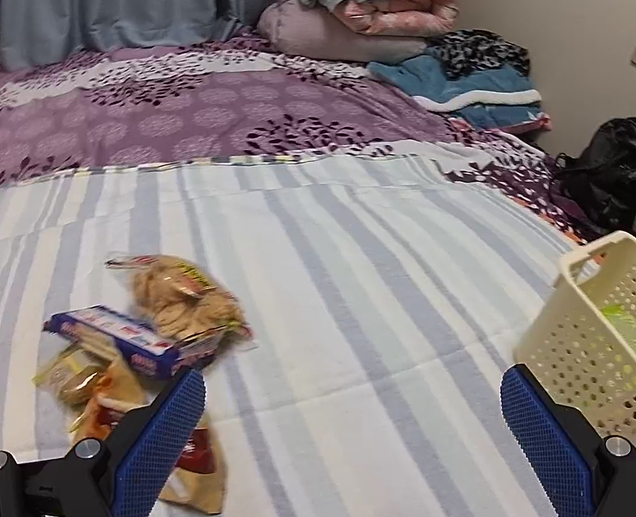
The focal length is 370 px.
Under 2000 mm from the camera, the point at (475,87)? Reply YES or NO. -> YES.
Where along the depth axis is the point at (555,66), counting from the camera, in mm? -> Close to 951 mm.
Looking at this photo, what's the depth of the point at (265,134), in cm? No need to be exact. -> Somewhere near 71 cm.
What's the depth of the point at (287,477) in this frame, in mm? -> I'd estimate 200 mm.
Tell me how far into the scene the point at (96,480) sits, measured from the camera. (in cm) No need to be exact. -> The camera is 6 cm from the point at (96,480).
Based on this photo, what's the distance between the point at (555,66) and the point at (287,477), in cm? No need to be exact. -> About 135 cm apart.
